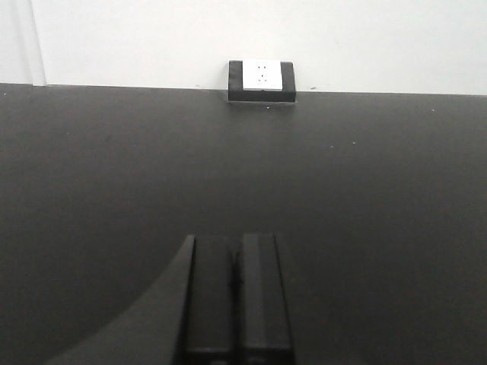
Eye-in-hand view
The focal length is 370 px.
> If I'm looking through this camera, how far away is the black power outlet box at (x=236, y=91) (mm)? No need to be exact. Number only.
801
